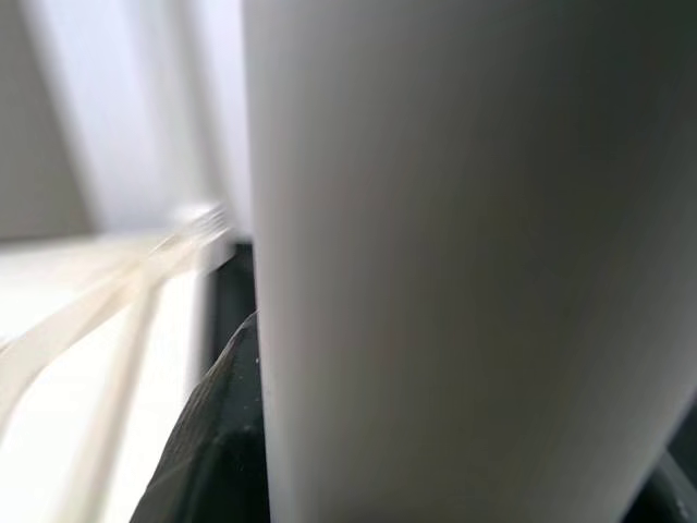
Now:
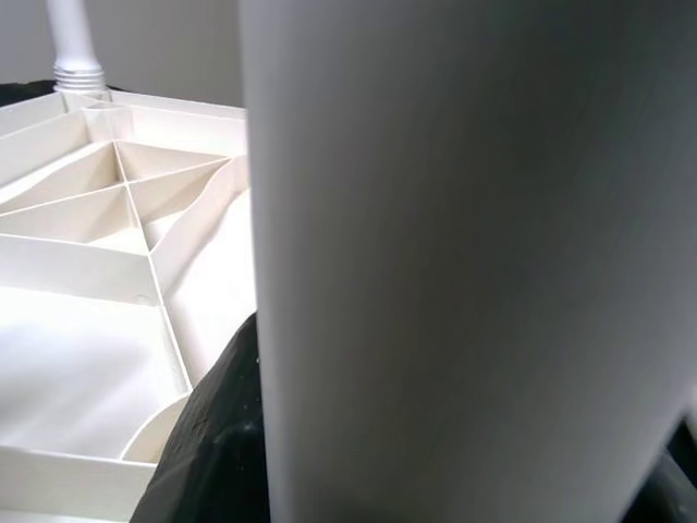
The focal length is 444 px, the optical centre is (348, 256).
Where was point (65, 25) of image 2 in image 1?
out of view
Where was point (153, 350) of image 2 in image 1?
out of view
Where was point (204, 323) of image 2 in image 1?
out of view
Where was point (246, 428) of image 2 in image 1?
on the gripper
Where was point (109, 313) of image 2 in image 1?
out of view
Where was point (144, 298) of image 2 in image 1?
out of view
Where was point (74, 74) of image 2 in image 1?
out of view
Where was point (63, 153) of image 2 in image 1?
out of view
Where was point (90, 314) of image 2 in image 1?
out of view
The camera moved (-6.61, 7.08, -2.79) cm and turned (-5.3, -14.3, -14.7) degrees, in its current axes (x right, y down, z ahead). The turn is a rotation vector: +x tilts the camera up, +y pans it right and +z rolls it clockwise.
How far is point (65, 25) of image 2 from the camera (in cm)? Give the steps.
Match in image 1: out of view, so can't triangulate
Estimated depth ~ 43.4 cm
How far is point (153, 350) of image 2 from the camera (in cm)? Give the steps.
Match in image 1: out of view, so can't triangulate
Estimated depth ~ 20.9 cm
